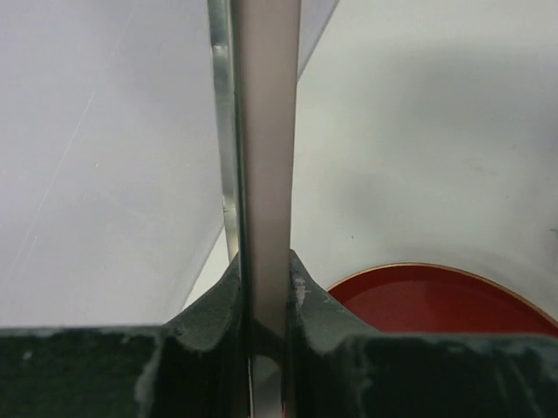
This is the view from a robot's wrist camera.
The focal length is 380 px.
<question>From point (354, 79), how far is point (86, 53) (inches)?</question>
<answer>12.8 inches</answer>
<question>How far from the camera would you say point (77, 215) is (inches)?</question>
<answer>19.2 inches</answer>
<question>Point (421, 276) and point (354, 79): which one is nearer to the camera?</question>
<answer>Point (421, 276)</answer>
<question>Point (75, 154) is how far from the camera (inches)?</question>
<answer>18.3 inches</answer>
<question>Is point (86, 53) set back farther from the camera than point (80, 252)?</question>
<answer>No</answer>
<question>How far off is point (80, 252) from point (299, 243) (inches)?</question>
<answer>11.8 inches</answer>
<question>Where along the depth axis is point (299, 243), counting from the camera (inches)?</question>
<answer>17.8 inches</answer>
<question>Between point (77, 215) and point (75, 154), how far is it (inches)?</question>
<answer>3.2 inches</answer>
